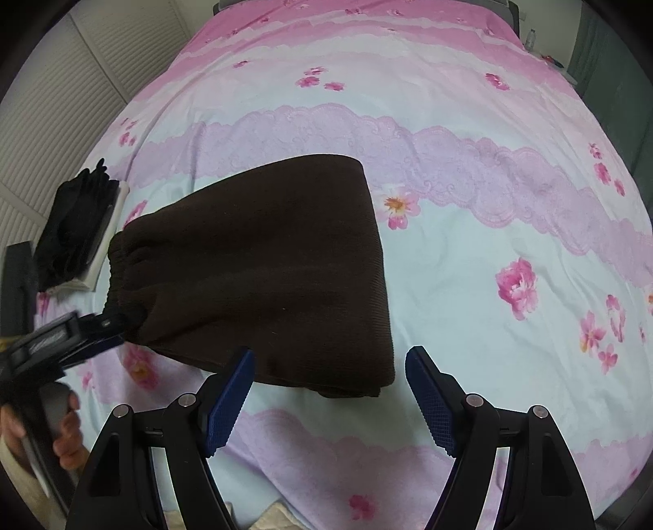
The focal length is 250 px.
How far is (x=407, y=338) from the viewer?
0.760 ft

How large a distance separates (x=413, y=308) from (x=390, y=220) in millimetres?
98

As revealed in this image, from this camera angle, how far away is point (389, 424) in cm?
20.8

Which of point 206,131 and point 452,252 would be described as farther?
point 206,131

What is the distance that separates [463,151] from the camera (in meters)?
0.268

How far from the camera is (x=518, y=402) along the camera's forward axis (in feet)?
0.618

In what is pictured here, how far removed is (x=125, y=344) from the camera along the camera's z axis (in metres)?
0.273

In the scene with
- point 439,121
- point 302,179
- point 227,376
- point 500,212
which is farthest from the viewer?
point 439,121

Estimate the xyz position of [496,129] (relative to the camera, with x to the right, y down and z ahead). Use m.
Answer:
(0.251, -0.228, 0.264)

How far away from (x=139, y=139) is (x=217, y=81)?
243mm

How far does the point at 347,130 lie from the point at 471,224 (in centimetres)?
19.8

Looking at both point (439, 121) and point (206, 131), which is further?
point (206, 131)

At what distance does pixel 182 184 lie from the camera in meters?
0.315

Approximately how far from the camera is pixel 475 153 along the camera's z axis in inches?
10.38

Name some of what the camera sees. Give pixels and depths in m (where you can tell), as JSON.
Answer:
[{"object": "headboard", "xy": [513, 18]}, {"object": "dark brown pants", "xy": [261, 265]}, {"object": "flowered bed sheet", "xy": [469, 253], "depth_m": 0.248}]

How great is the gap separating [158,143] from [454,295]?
606mm

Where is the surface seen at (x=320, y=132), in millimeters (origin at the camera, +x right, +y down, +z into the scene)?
(-13, -200, 296)

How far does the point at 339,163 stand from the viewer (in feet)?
0.666
